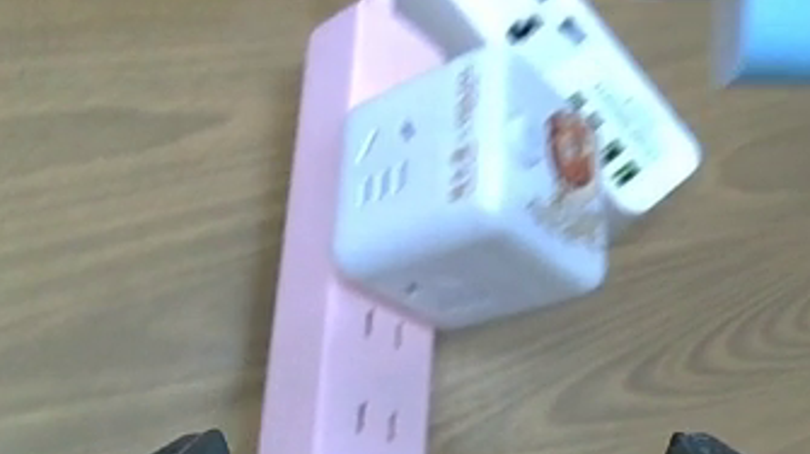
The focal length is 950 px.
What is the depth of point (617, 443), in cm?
33.5
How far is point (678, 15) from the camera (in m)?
0.414
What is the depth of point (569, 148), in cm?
25.8
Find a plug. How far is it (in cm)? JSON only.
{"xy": [470, 220], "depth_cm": 23.2}
